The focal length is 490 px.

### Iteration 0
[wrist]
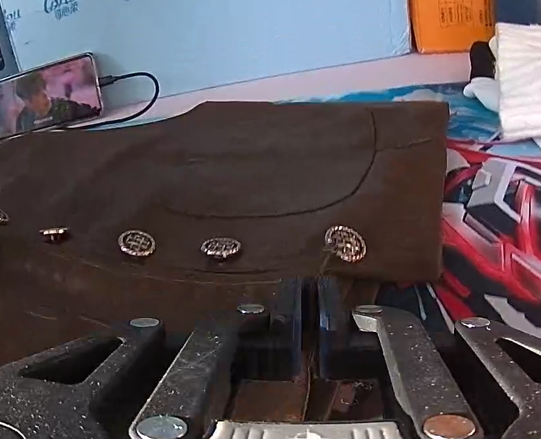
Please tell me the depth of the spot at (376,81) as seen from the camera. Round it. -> 46 cm

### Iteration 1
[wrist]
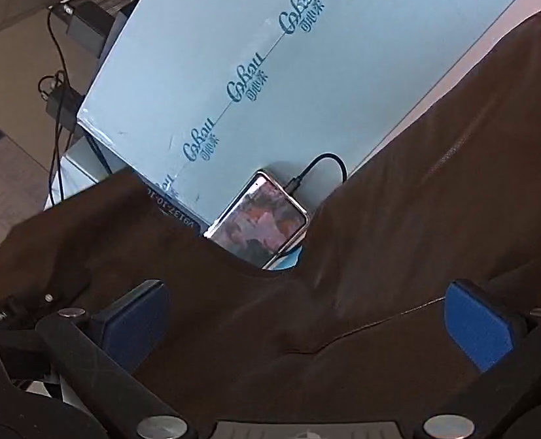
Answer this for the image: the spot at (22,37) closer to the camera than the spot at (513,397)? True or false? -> false
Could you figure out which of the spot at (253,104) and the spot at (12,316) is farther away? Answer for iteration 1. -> the spot at (253,104)
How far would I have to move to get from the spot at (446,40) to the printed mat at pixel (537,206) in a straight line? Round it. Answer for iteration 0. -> 33 cm
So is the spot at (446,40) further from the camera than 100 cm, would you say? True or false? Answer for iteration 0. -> false
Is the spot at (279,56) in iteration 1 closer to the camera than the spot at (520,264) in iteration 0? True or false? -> false
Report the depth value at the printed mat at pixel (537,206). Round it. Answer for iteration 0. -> 24 cm
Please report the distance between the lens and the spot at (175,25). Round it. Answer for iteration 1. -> 44 cm
